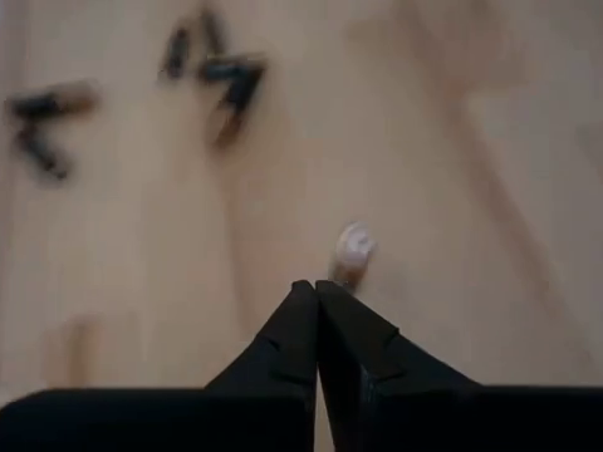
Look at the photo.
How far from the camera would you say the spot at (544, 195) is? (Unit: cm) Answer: 20.7 cm
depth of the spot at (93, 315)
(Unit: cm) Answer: 18.3 cm
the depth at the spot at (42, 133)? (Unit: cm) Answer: 22.8 cm
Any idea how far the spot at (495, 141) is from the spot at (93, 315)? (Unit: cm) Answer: 22.0 cm
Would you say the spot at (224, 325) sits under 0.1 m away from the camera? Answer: nope
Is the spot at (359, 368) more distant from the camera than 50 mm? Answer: yep
